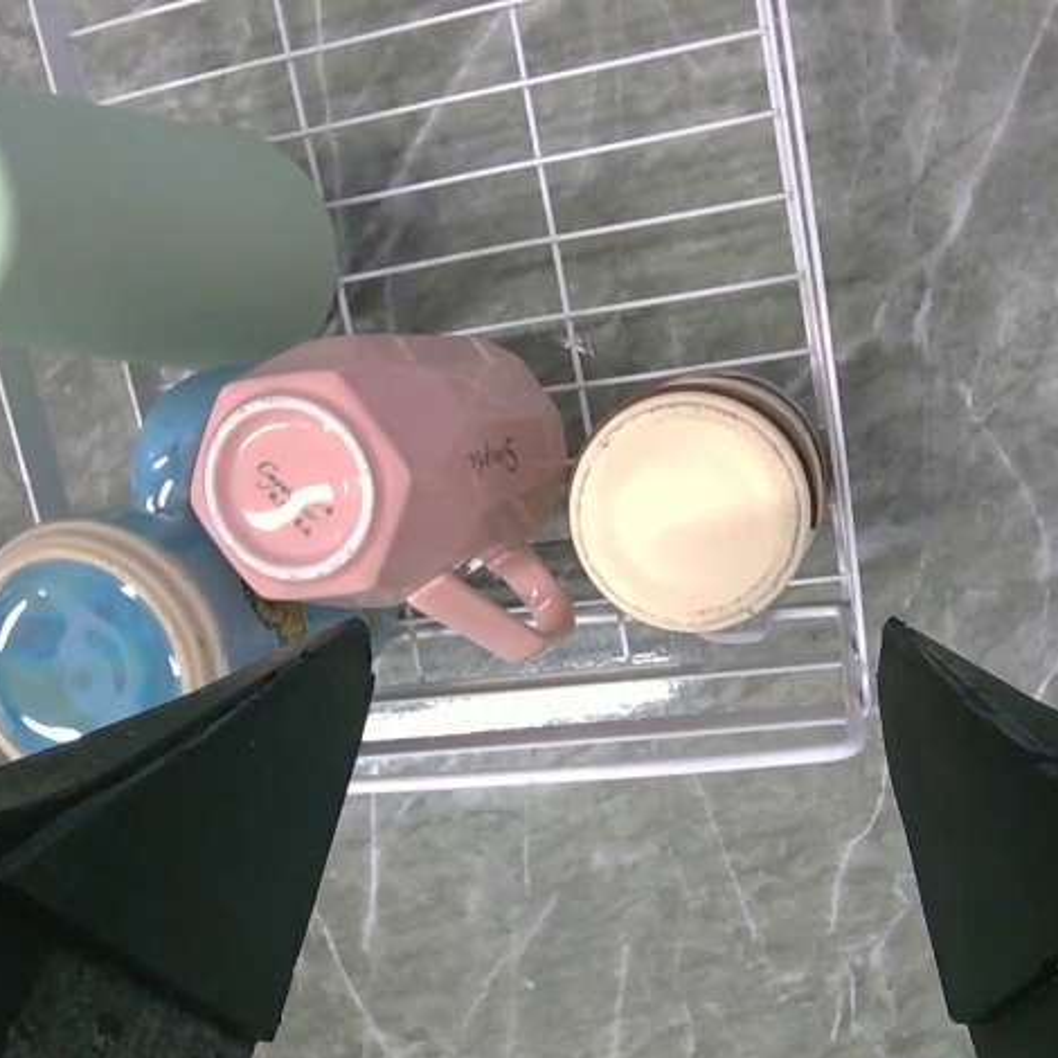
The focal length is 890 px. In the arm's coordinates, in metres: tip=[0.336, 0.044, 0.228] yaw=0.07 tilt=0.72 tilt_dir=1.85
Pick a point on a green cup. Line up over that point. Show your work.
Green cup: at (79, 226)
Where the gripper would land: (693, 550)
Gap right in the image ≈ -0.152 m
Gap up in the image ≈ 0.083 m
Image right, in the arm's axes = (cos(yaw), sin(yaw)) = (cos(0.07), sin(0.07)) = (0.998, 0.070)
Image up, in the arm's axes = (-sin(yaw), cos(yaw)) = (-0.070, 0.998)
Move = gap right × image right + gap up × image up = -0.152 × (0.998, 0.070) + 0.083 × (-0.070, 0.998) = (-0.158, 0.072) m
Target = tip + move = (0.336, 0.044) + (-0.158, 0.072) = (0.178, 0.116) m
Length of the move = √((-0.158)² + 0.072²) = 0.174 m
Already lined up (within 0.02 m)? 0.174 ≥ 0.02, so no
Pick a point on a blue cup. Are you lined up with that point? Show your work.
Blue cup: at (115, 613)
Where the gripper would land: (693, 550)
Gap right in the image ≈ -0.148 m
Gap up in the image ≈ -0.016 m
Image right, in the arm's axes = (cos(yaw), sin(yaw)) = (cos(0.07), sin(0.07)) = (0.998, 0.070)
Image up, in the arm's axes = (-sin(yaw), cos(yaw)) = (-0.070, 0.998)
Move = gap right × image right + gap up × image up = -0.148 × (0.998, 0.070) + (-0.016) × (-0.070, 0.998) = (-0.147, -0.026) m
Target = tip + move = (0.336, 0.044) + (-0.147, -0.026) = (0.189, 0.018) m
Length of the move = √((-0.147)² + (-0.026)²) = 0.149 m
Lined up (within 0.02 m)? 0.149 ≥ 0.02, so no
